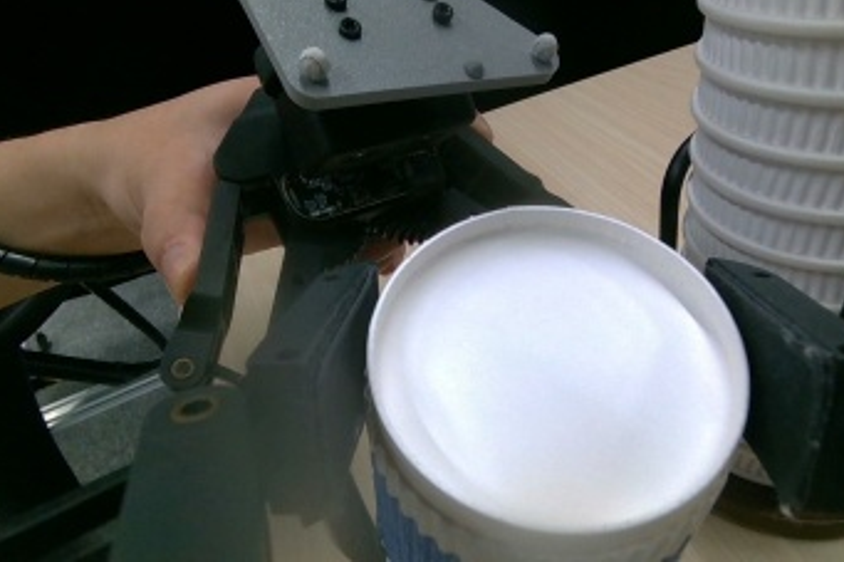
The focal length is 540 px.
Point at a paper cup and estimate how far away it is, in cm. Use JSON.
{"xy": [560, 365], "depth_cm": 7.4}
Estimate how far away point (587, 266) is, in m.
0.084
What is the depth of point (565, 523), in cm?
6.1
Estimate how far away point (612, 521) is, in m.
0.062
